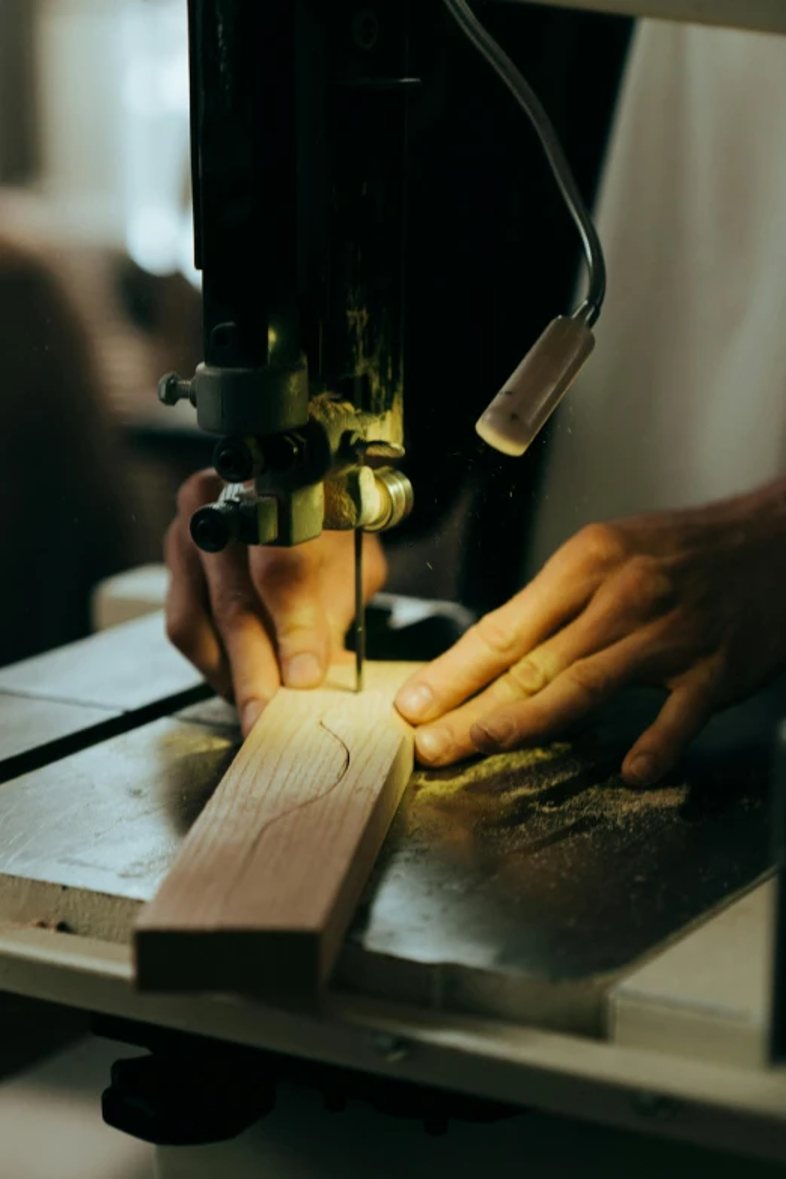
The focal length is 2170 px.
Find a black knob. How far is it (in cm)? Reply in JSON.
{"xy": [182, 1101], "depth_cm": 87.6}
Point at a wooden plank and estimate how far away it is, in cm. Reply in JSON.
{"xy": [282, 845], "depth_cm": 85.5}
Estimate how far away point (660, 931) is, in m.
0.83
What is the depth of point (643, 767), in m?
0.98
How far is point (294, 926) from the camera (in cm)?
78.0
